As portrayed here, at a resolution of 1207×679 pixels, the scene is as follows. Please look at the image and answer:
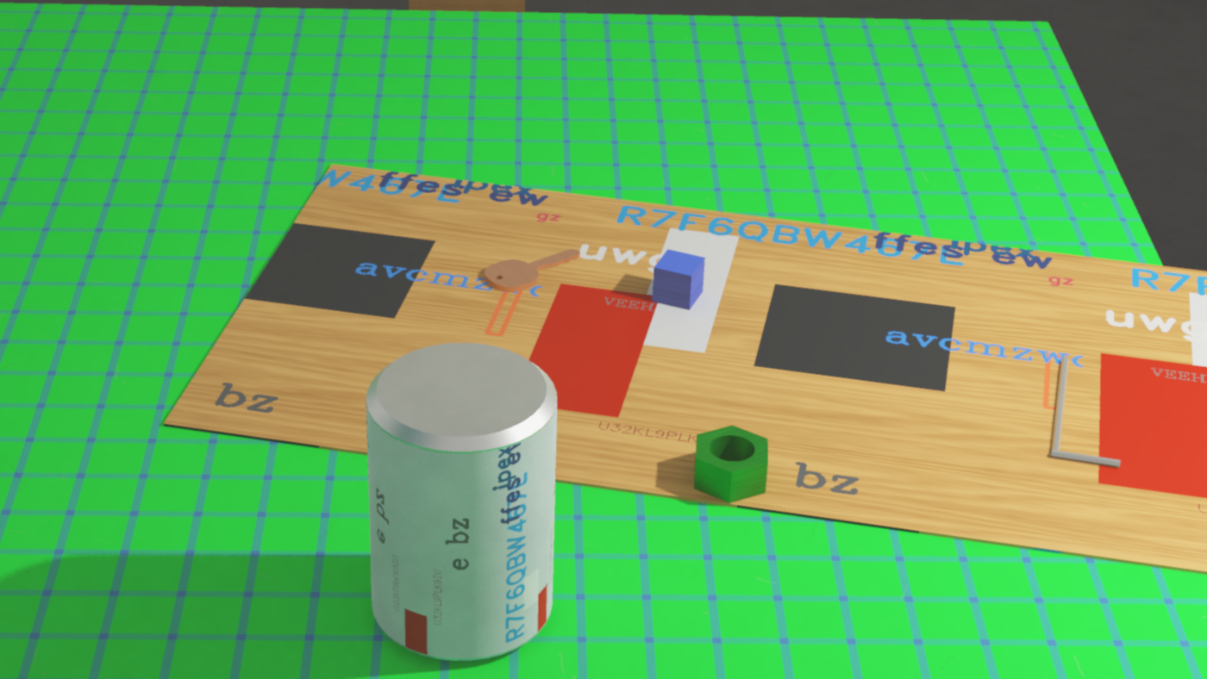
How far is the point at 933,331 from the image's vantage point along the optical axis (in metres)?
1.123

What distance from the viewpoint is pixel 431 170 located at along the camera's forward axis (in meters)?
1.254

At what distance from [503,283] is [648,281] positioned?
75 millimetres

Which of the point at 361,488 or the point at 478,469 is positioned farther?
the point at 361,488

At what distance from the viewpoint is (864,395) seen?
1072mm

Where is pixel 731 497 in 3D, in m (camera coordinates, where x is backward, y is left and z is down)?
(-0.994, -0.057, 0.070)

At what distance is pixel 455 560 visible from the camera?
86.9cm

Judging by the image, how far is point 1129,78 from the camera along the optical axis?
11.299 feet

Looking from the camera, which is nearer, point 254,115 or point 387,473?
point 387,473

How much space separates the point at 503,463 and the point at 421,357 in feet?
0.214

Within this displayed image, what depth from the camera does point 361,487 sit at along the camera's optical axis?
1000 millimetres

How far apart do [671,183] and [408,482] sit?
0.434 meters

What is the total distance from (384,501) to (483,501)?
4.2 centimetres

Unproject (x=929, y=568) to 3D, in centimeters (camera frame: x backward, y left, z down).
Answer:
(-96.3, -14.0, 9.8)

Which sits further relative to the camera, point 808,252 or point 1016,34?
point 1016,34

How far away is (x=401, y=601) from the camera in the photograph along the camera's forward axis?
0.890 meters

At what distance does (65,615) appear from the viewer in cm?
91.8
